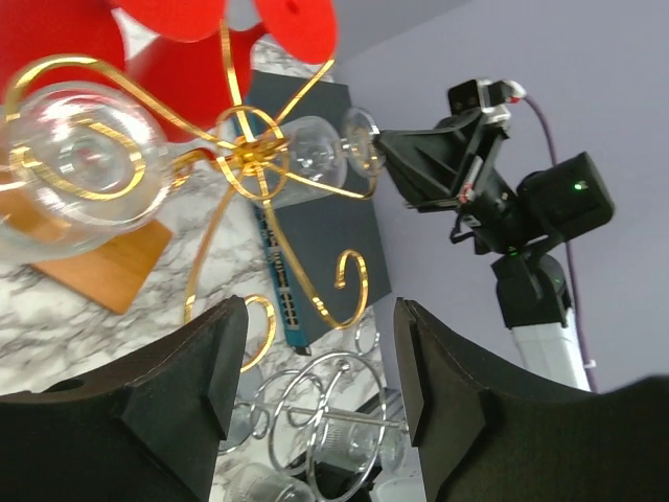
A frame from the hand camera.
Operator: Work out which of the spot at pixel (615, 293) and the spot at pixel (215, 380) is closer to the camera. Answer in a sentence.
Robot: The spot at pixel (215, 380) is nearer.
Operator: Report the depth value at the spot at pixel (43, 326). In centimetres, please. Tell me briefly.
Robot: 42.0cm.
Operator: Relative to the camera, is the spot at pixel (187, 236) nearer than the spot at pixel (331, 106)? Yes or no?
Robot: yes
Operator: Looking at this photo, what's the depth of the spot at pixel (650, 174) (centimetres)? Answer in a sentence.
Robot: The depth is 60.2cm.
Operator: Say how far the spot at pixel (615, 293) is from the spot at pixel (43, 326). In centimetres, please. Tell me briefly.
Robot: Around 78.8cm, point to point.
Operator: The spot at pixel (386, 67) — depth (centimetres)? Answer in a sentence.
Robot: I'd estimate 83.8cm.
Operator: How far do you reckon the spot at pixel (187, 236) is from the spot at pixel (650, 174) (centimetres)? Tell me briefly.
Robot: Estimated: 68.0cm.
